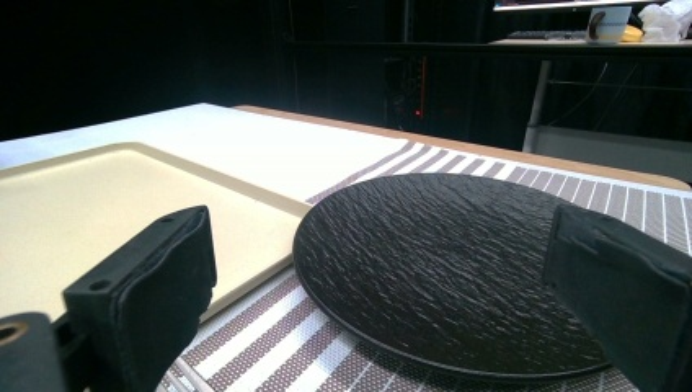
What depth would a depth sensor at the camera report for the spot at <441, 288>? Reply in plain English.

From the viewpoint of this photo, the spot at <441, 288> is 207 millimetres away.

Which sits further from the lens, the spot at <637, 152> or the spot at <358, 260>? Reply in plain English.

Comparing the spot at <637, 152> and the spot at <358, 260>, the more distant object is the spot at <637, 152>.

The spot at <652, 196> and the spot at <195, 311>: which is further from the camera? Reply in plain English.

From the camera's viewpoint, the farther of the spot at <652, 196> and the spot at <195, 311> is the spot at <652, 196>.

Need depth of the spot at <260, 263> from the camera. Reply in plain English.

In camera coordinates, the spot at <260, 263> has a depth of 242 millimetres.

